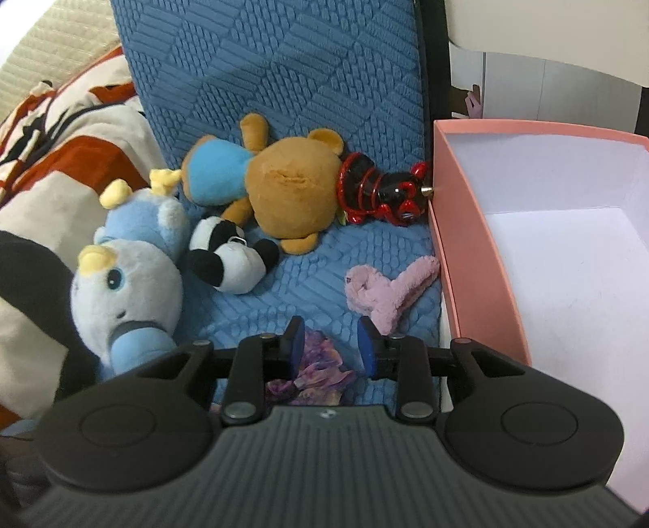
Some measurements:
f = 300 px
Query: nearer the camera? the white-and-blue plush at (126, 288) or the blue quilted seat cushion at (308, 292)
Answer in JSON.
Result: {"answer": "white-and-blue plush"}
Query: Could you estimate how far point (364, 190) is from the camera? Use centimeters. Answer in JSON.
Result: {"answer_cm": 28.4}
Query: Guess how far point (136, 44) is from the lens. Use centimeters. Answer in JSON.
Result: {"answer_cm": 23.3}
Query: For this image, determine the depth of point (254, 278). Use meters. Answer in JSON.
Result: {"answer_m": 0.265}
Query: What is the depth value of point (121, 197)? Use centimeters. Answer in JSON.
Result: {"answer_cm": 26.5}
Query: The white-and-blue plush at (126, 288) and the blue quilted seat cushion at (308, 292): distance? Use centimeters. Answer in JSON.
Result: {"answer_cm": 15.8}
